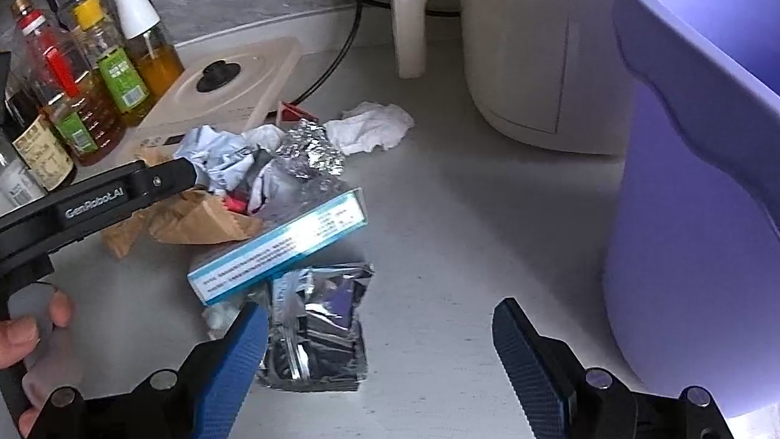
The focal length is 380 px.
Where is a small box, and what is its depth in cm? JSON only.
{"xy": [224, 269], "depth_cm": 19.1}
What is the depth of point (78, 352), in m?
0.21
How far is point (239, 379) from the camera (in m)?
0.08
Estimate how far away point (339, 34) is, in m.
0.43
